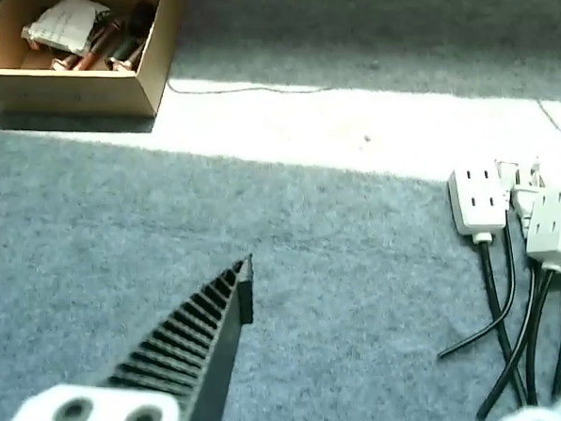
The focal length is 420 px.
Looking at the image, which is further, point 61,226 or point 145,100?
point 145,100

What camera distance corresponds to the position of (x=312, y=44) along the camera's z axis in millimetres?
401

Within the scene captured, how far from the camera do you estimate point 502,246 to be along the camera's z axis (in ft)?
0.971

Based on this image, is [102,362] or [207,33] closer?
[102,362]

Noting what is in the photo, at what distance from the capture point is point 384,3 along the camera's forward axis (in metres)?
0.422

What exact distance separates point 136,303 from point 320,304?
12.6cm

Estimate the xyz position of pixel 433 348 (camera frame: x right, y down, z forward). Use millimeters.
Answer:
(95, 86, 267)

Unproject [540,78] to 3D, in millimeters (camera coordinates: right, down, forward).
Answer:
(223, -113, 366)

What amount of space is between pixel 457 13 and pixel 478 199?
219 mm

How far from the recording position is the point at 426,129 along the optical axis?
13.66 inches

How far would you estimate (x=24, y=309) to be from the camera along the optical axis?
11.55 inches

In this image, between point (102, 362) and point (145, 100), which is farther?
point (145, 100)

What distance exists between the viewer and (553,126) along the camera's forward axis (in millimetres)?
342

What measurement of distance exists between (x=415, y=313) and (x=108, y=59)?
0.336 metres

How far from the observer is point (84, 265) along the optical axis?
0.307m

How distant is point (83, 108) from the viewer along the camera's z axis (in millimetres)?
364

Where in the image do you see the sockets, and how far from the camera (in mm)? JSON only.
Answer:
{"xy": [479, 193], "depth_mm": 294}

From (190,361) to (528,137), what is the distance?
339 millimetres
